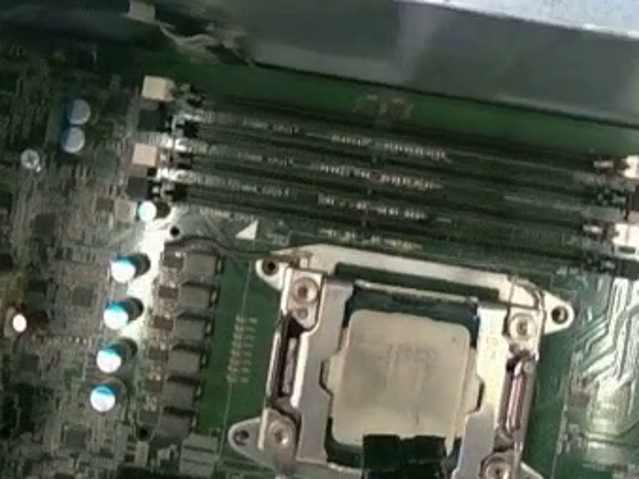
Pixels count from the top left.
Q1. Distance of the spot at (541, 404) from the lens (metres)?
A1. 0.242 m from the camera.

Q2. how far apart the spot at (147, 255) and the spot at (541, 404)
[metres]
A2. Somewhere around 0.135 m.

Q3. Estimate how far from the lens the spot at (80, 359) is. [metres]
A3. I'd estimate 0.249 m.

